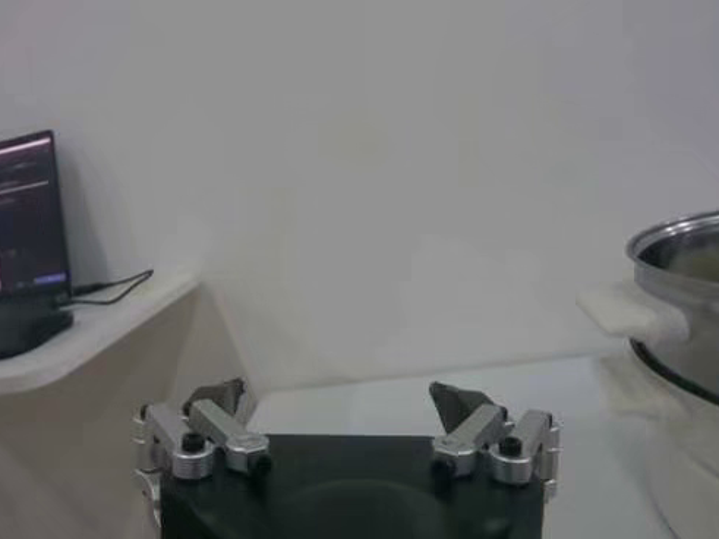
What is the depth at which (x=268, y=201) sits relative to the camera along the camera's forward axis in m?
0.684

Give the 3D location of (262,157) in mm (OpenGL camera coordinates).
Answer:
(-137, 158, -672)

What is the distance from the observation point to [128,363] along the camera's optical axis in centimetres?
75.4

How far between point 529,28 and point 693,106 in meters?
0.221

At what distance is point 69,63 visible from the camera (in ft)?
2.178

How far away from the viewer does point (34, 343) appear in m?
0.457

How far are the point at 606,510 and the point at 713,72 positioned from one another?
1.721 feet

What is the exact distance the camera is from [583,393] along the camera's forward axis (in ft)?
1.964

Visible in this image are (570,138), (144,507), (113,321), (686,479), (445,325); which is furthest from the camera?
(144,507)

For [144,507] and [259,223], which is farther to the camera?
[144,507]

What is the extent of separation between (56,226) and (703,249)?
768mm

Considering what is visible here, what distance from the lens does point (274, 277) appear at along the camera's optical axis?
0.707 metres

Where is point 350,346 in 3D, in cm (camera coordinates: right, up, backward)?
(-1.4, -11.4, -72.1)

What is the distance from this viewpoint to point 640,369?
365mm

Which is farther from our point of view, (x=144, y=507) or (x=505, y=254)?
(x=144, y=507)

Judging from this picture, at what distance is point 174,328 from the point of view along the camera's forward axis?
0.735 meters

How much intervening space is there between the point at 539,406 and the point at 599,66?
0.423 m

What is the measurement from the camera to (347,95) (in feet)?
2.126

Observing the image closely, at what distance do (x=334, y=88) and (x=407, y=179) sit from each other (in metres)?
0.157

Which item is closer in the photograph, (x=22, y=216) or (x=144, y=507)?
(x=22, y=216)

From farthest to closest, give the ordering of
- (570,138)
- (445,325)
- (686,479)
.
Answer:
(445,325) > (570,138) > (686,479)

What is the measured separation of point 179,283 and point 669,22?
2.287 feet

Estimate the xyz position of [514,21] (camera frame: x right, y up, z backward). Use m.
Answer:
(0.192, 0.309, -0.616)
